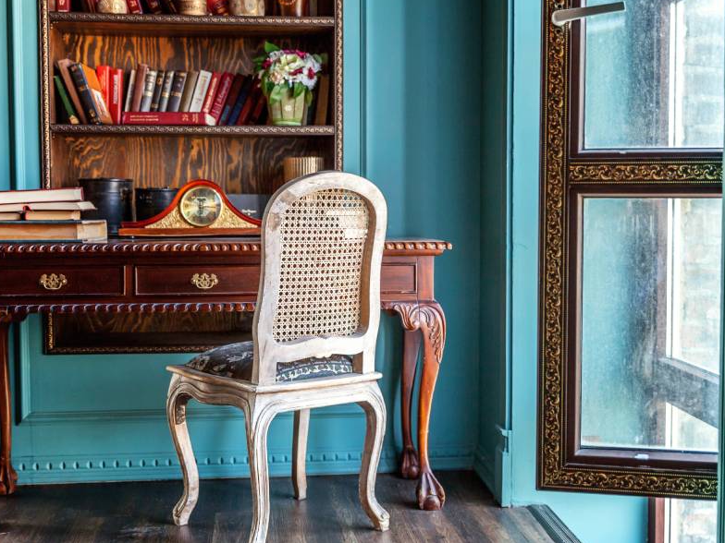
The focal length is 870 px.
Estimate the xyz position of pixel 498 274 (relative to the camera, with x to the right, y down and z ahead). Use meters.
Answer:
(0.45, 0.01, 2.87)

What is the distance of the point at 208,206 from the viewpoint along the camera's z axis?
2.84 meters

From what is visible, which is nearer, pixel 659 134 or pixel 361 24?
pixel 659 134

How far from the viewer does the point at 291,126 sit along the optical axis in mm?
2981

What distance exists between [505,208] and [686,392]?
0.78 meters

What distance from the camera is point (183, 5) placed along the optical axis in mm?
2966

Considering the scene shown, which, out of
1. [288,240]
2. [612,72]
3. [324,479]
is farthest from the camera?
[324,479]

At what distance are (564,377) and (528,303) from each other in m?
0.25

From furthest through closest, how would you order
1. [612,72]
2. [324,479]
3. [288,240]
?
[324,479] > [612,72] > [288,240]

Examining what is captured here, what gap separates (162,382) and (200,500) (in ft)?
1.54

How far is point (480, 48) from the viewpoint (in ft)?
10.2

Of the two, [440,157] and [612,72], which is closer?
[612,72]

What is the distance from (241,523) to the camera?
2588mm

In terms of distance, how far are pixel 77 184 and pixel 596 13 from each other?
6.10ft

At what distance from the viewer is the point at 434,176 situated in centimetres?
313

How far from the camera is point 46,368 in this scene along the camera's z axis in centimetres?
304

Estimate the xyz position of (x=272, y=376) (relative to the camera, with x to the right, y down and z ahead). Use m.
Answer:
(-0.23, 0.27, 2.22)

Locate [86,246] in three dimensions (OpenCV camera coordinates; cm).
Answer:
(-80, -7, 254)

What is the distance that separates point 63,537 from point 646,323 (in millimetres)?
1810

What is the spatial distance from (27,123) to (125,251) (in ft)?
2.50

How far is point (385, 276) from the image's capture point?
105 inches

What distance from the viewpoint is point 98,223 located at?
2689 millimetres

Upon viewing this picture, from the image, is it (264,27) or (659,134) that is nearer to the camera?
(659,134)
